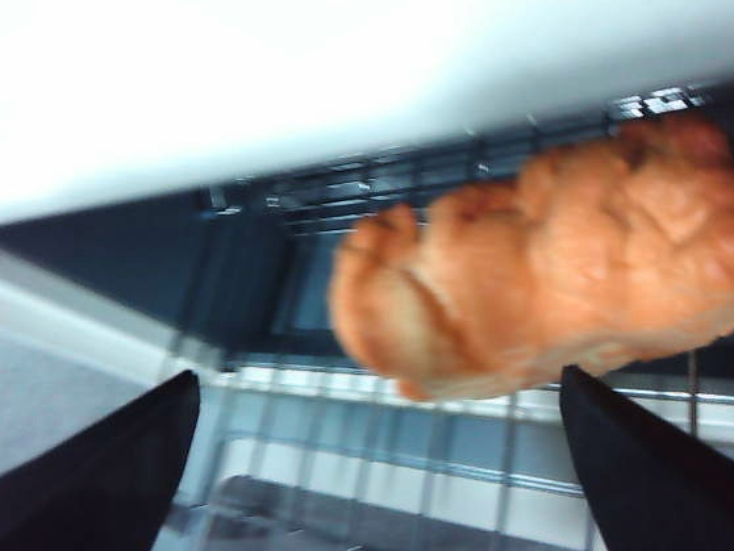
How far must I translate sideways so my jaws align with the golden-orange bread at pixel column 624, row 250, in centimetres?
Right 5.1 cm

How far does the hand have to reach forward to get level with the golden-orange bread at pixel column 624, row 250, in centimetres?
~1.3 cm

Please tell me how far I should go up or down in the gripper frame to center on the golden-orange bread at pixel column 624, row 250. Measure in centimetres.
Up 2.6 cm

